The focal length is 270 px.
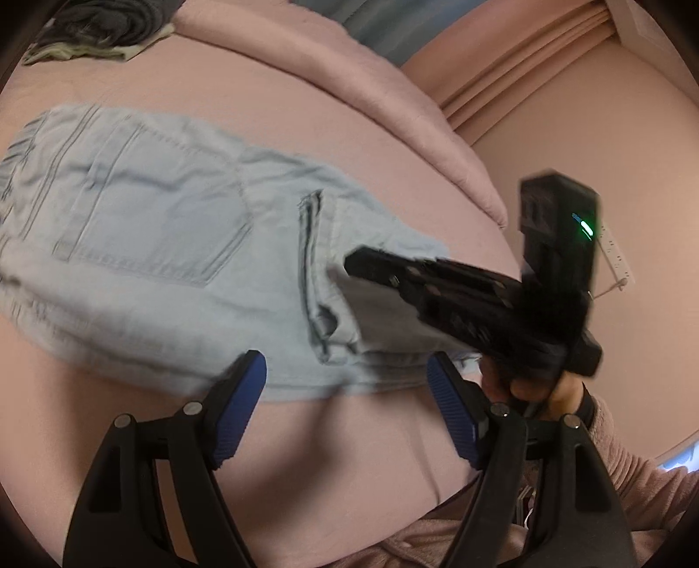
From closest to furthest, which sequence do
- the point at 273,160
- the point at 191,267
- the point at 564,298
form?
the point at 564,298
the point at 191,267
the point at 273,160

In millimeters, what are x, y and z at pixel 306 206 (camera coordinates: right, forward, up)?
(-35, 221, 67)

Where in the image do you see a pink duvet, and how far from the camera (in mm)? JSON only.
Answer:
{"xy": [349, 88], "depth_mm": 454}

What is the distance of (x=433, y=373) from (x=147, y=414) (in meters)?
0.133

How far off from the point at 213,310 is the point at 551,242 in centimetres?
18.5

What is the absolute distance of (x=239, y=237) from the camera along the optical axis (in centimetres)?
16.4

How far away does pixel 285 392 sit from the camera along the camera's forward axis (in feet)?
0.469

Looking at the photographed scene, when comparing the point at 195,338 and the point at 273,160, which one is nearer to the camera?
the point at 195,338

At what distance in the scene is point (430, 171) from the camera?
618 millimetres

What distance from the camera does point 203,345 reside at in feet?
0.389

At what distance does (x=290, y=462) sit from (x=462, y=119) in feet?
5.620

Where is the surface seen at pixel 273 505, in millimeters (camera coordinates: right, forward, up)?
(-39, 101, -115)

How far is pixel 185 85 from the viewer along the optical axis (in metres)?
0.211

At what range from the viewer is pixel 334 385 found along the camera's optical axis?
0.165 metres

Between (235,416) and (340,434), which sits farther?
(340,434)

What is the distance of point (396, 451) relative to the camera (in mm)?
168

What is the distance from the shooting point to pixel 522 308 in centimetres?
12.3

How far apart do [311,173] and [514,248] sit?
51.11 inches
